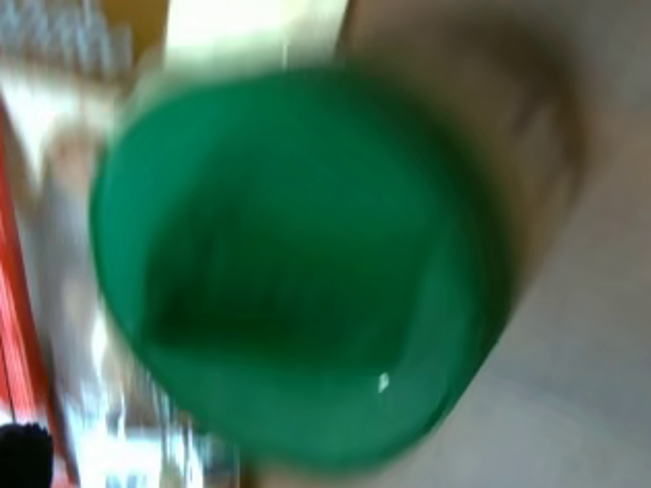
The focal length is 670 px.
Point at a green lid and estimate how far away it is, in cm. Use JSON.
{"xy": [298, 222], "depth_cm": 9.0}
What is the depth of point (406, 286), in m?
0.087
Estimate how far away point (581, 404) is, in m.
0.173
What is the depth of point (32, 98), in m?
0.185
